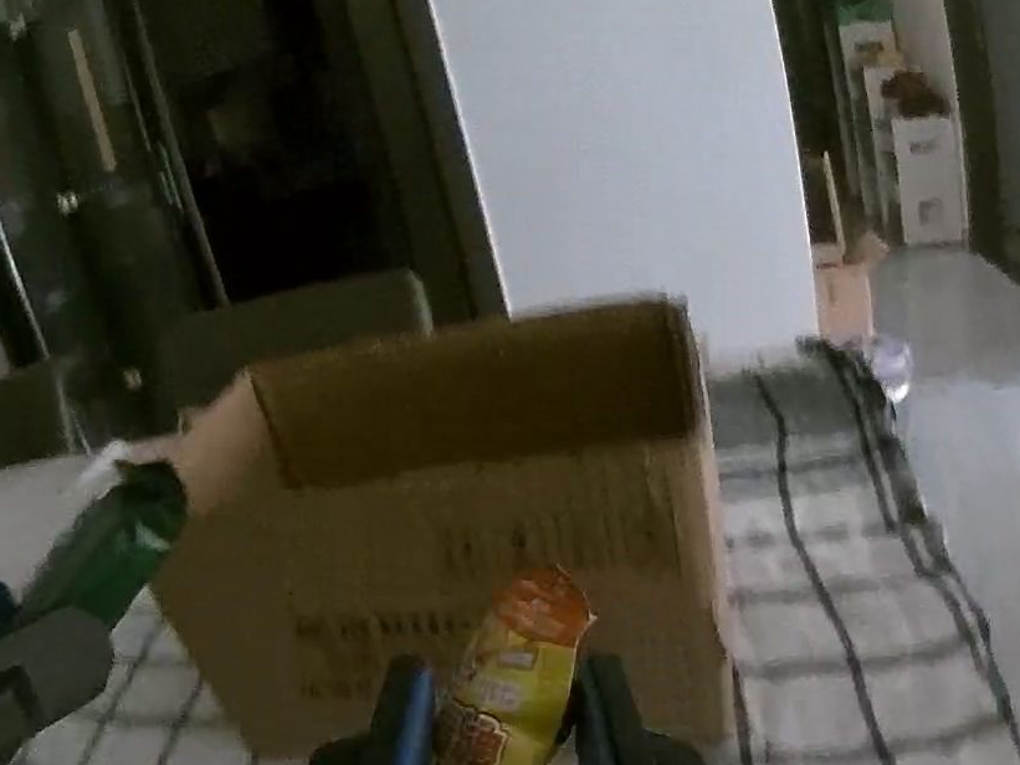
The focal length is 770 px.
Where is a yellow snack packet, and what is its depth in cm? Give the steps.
Position in the image: (502, 710)
Edges: (452, 685), (561, 717)
Apparent size = sqrt((561 - 452)^2 + (717 - 685)^2) = 114 px
Physical size: about 1.7 cm
Distance = focal length * physical size / apparent size = 770 * 1.7 / 114 = 11.5 cm
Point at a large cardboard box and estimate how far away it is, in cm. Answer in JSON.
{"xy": [516, 436], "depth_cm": 39.3}
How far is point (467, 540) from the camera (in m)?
0.254
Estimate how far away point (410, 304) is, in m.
0.761
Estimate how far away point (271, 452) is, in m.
0.413
